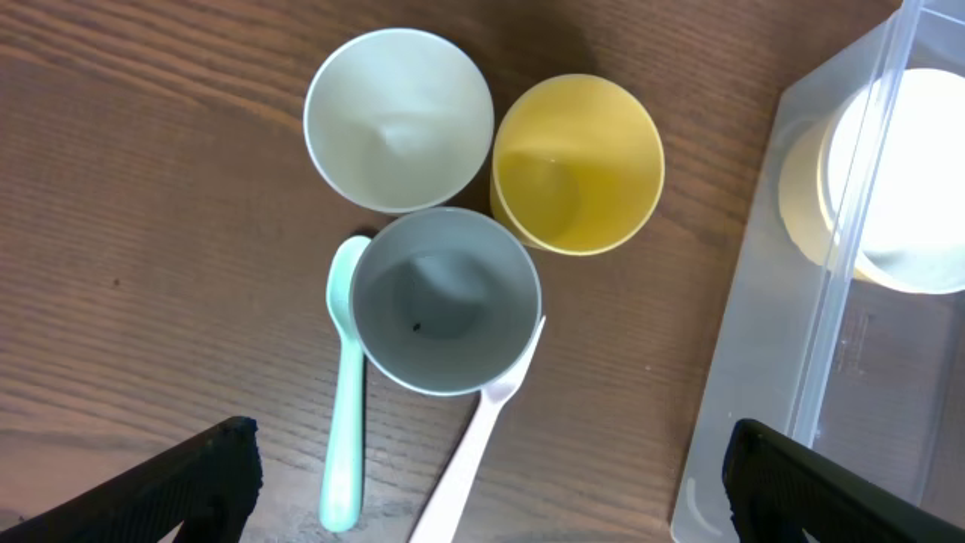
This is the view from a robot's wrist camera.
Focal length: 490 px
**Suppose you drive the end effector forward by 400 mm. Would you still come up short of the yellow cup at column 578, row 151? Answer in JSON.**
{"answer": false}

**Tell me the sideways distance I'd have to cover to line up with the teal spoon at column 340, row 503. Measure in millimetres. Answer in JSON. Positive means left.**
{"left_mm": 79}

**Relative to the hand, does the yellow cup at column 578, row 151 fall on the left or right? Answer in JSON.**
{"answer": "right"}

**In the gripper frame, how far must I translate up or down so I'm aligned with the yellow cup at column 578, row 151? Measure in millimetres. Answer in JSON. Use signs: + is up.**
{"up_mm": 12}

